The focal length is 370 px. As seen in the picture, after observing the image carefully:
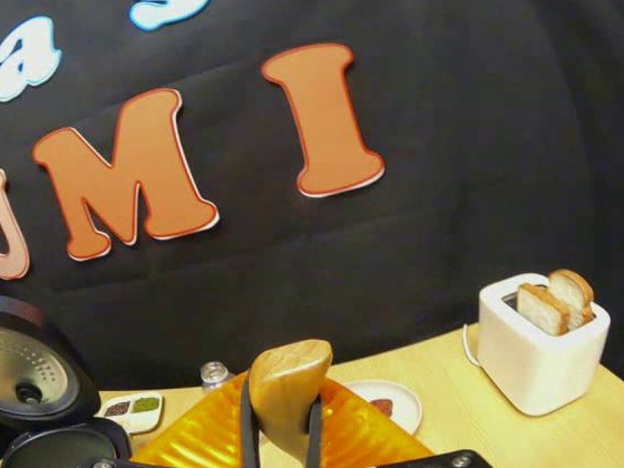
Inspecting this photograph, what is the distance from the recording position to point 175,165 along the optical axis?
0.595m

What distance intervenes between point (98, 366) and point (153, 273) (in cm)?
37.4

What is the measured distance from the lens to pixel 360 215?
64.9 cm

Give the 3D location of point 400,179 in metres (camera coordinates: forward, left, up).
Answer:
(0.634, -0.164, 0.111)

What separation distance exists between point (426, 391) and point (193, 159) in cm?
61.1

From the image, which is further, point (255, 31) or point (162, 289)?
point (162, 289)

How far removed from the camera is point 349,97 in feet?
1.936

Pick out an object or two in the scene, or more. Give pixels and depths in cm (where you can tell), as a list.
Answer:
- shaker [215, 374]: 44.3 cm
- table [563, 464]
- cooker [56, 464]
- small plate [390, 402]: 50.4 cm
- white toaster [540, 345]: 33.6 cm
- wooden spoon [291, 369]: 11.1 cm

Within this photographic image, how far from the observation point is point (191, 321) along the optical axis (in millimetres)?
686

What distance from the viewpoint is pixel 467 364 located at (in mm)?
557

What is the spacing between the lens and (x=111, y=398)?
26.86 inches

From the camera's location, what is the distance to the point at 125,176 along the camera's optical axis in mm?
590

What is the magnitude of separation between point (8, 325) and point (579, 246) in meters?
1.062

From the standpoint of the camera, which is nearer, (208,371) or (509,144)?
(208,371)

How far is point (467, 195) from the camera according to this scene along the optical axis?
644mm

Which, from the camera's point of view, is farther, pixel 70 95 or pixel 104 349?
pixel 104 349

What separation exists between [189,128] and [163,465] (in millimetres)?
613

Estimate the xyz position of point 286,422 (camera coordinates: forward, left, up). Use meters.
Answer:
(0.112, 0.007, -0.078)
